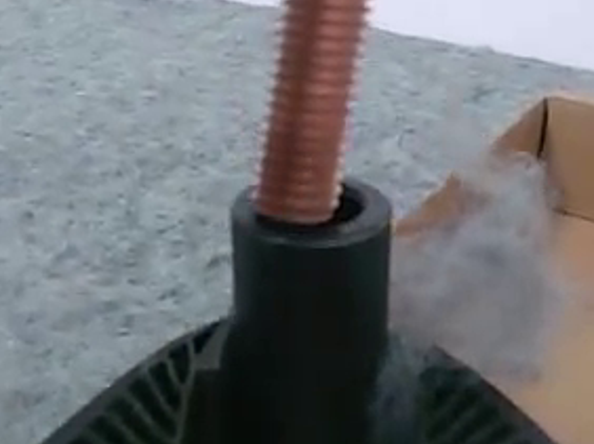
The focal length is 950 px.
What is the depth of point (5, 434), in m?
0.22
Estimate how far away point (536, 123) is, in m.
0.33
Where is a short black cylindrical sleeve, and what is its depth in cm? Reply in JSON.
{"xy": [308, 306], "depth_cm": 10.6}
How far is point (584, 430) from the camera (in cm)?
24.2
